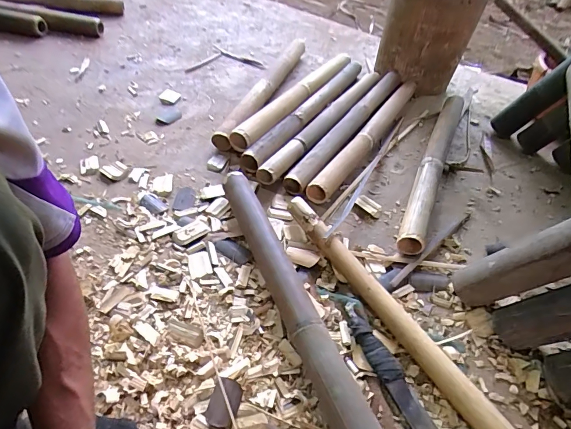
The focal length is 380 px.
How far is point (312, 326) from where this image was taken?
543 mm

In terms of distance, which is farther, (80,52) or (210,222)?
(80,52)

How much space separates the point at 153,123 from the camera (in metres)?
0.964

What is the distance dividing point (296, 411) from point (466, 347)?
297 millimetres

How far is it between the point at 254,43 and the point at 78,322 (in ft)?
4.292

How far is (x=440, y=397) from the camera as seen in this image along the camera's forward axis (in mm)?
544

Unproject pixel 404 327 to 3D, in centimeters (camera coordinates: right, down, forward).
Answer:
(17.9, 17.0, 56.7)

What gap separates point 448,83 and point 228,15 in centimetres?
89.1

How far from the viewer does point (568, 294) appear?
0.536 meters

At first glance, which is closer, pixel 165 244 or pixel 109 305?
pixel 109 305

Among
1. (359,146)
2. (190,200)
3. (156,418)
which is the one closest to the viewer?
(156,418)

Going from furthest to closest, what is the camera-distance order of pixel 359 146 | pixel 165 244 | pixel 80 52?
pixel 80 52 → pixel 359 146 → pixel 165 244

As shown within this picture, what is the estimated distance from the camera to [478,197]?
854 millimetres

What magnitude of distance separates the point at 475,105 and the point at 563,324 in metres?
0.809

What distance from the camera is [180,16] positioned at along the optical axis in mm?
1445

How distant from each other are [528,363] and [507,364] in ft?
0.100

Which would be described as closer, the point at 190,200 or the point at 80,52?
the point at 190,200

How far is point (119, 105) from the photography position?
1012 millimetres

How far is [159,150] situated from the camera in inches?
34.72

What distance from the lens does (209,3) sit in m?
1.609

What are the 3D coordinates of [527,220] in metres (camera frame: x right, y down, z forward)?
(0.521, 0.013, 0.810)

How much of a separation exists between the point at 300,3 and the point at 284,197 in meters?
1.739

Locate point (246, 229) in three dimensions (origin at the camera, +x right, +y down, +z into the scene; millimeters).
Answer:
(-72, 27, 688)
